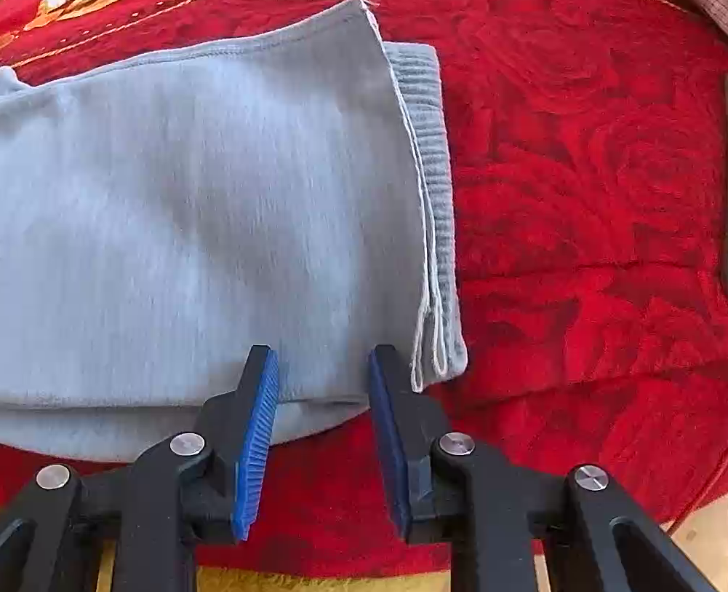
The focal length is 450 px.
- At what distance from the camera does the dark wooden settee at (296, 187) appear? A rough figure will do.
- Dark wooden settee not visible.
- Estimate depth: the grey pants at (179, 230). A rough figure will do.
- About 14 centimetres.
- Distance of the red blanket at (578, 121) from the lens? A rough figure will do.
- About 17 centimetres.
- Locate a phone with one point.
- Not visible.
